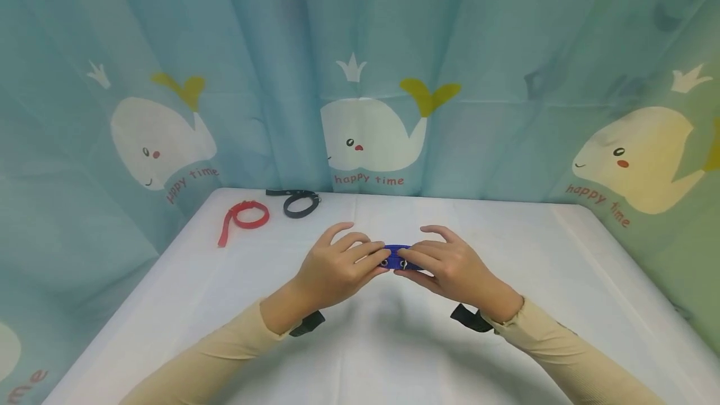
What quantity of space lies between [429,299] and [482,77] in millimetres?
451

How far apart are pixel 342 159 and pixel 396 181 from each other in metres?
0.15

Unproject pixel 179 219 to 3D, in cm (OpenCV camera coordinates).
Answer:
(-44.9, 5.1, 65.8)

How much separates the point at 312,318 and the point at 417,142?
446 millimetres

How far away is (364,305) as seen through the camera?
1.545 ft

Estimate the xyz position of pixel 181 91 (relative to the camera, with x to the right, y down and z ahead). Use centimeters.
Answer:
(-35.7, -24.5, 53.1)

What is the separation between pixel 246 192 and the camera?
2.265ft

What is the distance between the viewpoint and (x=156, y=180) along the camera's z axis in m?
0.58

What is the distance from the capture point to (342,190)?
70.7cm

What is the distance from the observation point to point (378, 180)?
26.83 inches

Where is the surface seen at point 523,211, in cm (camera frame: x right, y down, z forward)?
(40.7, 2.9, 66.2)

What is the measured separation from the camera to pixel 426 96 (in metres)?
0.51

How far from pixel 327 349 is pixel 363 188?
1.393 feet

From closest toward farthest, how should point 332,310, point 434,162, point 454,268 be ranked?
point 454,268
point 332,310
point 434,162

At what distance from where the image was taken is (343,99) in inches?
19.55

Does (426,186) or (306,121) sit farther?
(426,186)

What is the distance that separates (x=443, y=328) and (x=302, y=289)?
281mm

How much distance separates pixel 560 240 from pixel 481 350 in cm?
33.6

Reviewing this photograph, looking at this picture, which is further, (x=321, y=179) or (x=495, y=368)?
(x=321, y=179)

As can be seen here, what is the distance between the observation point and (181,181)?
0.67 meters

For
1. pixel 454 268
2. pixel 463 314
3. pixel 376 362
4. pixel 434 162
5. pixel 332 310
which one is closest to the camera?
pixel 454 268

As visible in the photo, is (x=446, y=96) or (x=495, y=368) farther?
(x=446, y=96)

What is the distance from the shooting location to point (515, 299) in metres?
0.31
